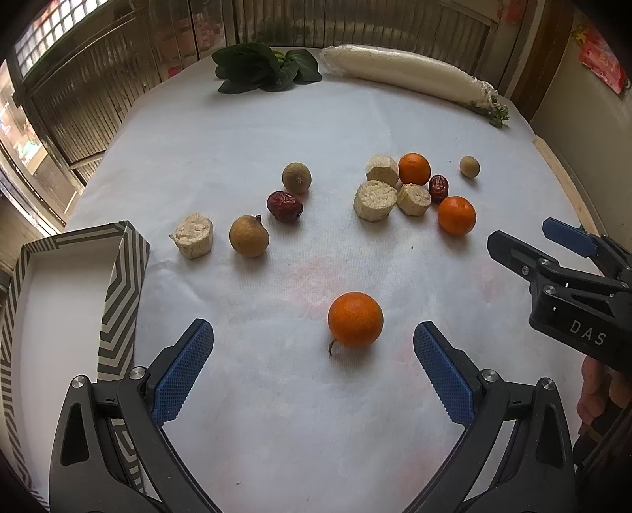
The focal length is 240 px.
[request] Which sits further from the lens, the surface at <276, 160> or the surface at <347, 93>?
[reply] The surface at <347, 93>.
[request] Which sits further from the lens, the surface at <410, 419> or the surface at <482, 380>?
[reply] The surface at <410, 419>.
[request] Which sits further from the lens, the surface at <473, 298> or the surface at <380, 54>?
[reply] The surface at <380, 54>.
[request] What's the z-distance of the surface at <258, 384> from the camera, in cm?
[reply] Approx. 12.8 centimeters.
[request] Straight-line distance, the surface at <482, 380> to the surface at <347, 93>, in cm?
[reply] Approx. 35.5 centimeters.
[request] Checking: how far is the surface at <276, 160> from the surface at <473, 298>, in cm?
[reply] Approx. 20.7 centimeters.
